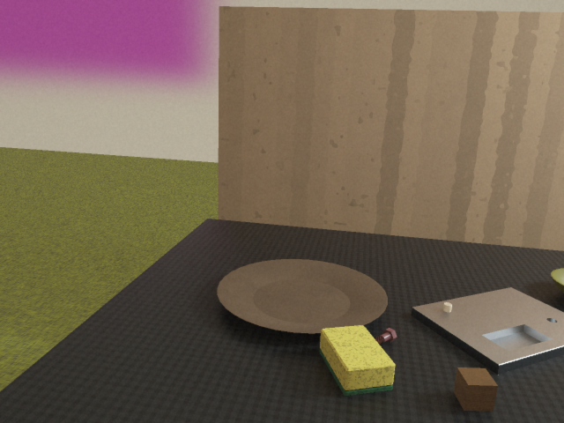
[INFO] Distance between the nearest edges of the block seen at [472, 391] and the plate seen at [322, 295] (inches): 5.4
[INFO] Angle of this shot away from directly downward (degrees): 74
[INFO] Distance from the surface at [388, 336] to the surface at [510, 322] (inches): 7.5
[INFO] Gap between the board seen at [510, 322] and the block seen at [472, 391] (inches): 1.9
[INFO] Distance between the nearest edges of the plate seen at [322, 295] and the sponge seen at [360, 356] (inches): 0.4
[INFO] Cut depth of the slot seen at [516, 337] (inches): 0.5
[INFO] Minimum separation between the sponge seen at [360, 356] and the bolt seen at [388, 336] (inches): 0.4
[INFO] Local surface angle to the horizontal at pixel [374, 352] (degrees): 0
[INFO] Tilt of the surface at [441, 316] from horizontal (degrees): 0
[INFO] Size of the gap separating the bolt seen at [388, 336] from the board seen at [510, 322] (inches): 2.7
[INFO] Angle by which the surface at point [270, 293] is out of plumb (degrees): 90
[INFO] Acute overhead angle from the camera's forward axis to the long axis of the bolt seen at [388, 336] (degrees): 48
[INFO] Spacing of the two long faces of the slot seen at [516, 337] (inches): 1.7
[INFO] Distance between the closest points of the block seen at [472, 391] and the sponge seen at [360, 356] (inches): 2.7
